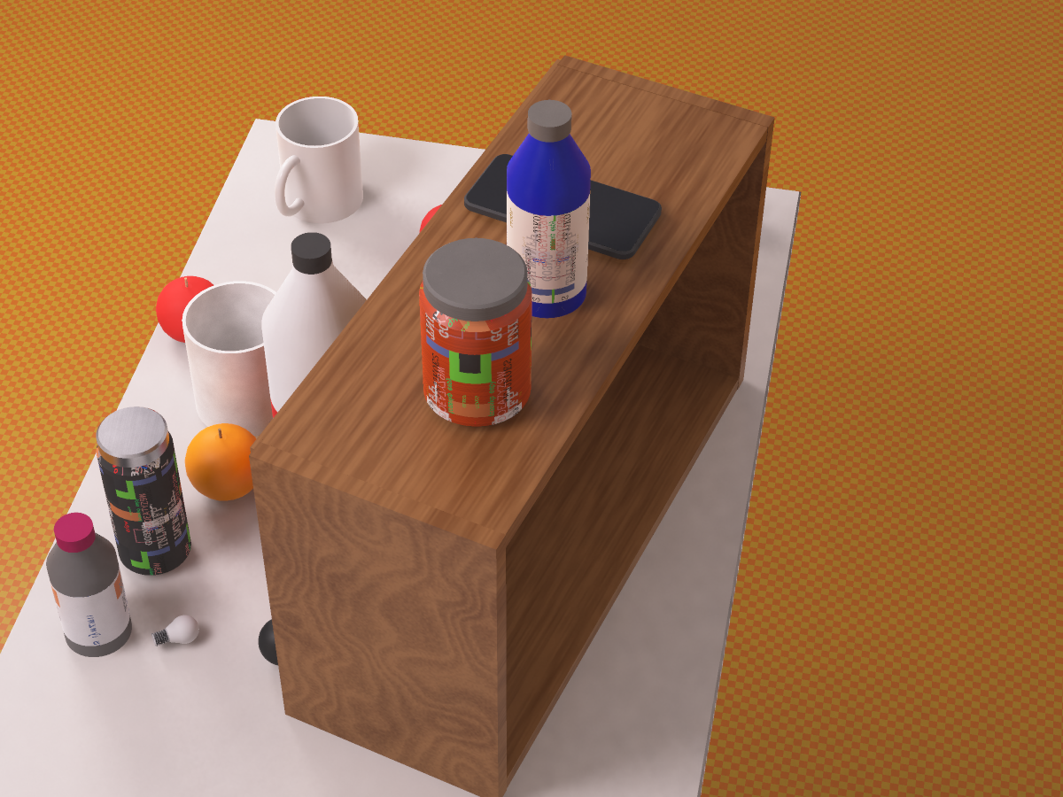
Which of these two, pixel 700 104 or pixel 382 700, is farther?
pixel 700 104

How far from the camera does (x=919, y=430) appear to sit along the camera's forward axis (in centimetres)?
264.7

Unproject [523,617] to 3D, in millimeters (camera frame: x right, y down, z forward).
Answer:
(-6, 179, 1642)

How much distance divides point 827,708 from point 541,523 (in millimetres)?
756

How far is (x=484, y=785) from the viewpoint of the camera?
152.5 cm

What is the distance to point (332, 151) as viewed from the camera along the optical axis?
6.365 ft

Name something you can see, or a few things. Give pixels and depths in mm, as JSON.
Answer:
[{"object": "jar", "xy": [143, 491], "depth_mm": 1606}, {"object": "mug", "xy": [318, 160], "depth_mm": 1943}]

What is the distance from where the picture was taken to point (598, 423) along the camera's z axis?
1.79 meters

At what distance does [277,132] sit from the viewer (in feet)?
6.39

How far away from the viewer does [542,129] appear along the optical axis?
1361mm

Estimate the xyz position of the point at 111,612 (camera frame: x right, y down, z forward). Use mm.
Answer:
(-335, 171, 1601)

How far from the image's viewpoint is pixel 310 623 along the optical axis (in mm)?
1482

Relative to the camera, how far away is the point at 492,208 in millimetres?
1540

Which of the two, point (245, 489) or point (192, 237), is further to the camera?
point (192, 237)

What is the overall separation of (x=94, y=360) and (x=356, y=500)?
1.46 meters

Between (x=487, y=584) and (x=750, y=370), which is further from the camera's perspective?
(x=750, y=370)

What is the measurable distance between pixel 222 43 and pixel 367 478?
2.01 meters

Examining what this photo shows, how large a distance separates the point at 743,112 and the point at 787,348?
114.1cm
